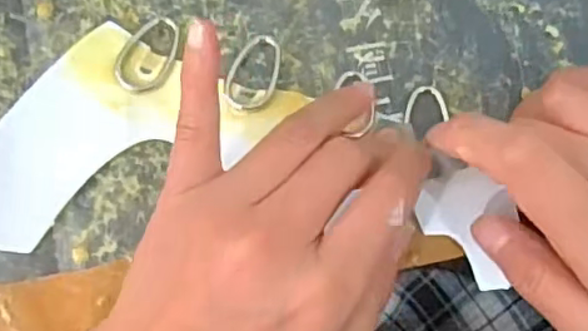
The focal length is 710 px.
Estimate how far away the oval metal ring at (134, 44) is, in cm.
28.6
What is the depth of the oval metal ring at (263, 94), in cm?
28.7
